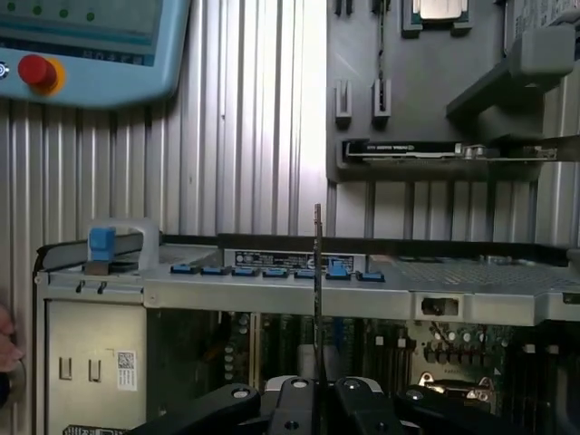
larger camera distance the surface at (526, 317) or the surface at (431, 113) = The surface at (431, 113).
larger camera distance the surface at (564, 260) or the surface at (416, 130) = The surface at (416, 130).
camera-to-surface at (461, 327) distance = 34.3 cm.
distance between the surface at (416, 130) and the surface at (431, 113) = 2.2 cm.
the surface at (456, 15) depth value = 33.0 cm.
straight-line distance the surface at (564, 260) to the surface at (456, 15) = 24.0 cm.
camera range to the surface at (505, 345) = 33.5 cm.
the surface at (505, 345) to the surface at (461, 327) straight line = 4.1 cm.
